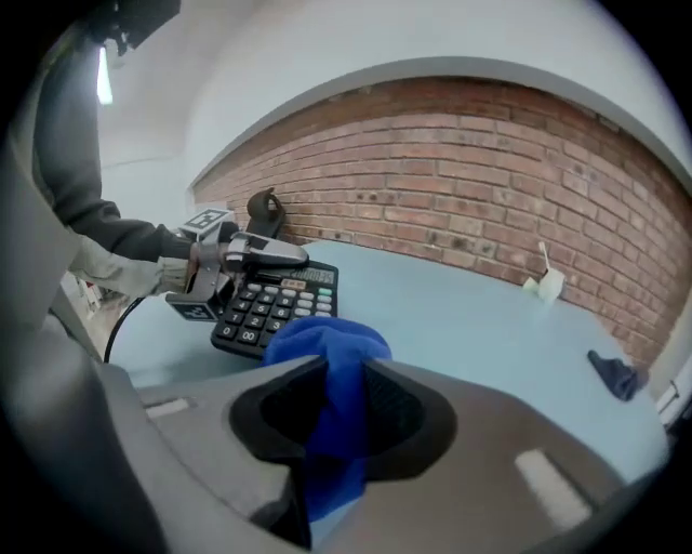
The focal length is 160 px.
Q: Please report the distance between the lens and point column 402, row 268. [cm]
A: 49.4 centimeters
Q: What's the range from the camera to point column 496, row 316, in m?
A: 0.280 meters
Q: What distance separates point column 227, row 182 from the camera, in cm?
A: 126.7 centimeters
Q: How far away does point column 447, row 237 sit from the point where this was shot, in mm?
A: 506 millimeters
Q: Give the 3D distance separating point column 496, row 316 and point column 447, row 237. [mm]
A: 318 millimeters
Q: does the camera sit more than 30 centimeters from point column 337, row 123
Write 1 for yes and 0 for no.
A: 1
